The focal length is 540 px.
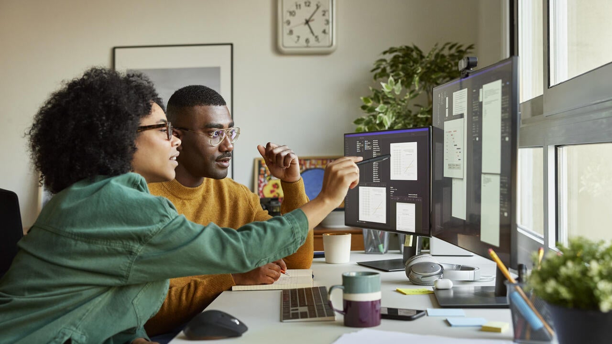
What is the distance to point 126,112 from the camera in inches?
44.3

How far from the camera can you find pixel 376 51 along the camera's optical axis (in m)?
3.45

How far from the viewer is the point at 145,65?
3564mm

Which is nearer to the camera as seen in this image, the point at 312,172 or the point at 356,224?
the point at 356,224

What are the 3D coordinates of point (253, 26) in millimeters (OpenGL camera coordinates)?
(-346, 953, -3516)

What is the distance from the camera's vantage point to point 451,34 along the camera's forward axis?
11.2ft

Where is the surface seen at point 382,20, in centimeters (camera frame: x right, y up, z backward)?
(49, 97, -345)

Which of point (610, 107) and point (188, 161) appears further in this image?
point (188, 161)

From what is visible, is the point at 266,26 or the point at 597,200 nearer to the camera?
the point at 597,200

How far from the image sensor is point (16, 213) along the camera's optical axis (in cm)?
149

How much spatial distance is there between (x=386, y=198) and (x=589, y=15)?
2.48 ft

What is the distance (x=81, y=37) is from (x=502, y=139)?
335 cm

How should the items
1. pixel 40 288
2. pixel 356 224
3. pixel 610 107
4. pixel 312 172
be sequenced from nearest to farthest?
pixel 40 288 < pixel 610 107 < pixel 356 224 < pixel 312 172

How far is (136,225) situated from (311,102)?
104 inches

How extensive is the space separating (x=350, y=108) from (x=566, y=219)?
2.00m

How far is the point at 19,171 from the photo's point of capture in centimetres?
363

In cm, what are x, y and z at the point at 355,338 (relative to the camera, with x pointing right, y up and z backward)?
(8, -28, -91)

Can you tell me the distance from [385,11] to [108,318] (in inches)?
115

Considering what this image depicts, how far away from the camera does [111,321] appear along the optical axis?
100 cm

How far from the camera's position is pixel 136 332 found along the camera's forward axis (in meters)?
1.16

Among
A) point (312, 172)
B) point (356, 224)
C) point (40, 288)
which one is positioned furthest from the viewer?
point (312, 172)

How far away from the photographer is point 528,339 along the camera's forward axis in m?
0.80

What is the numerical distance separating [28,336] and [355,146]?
3.53 ft
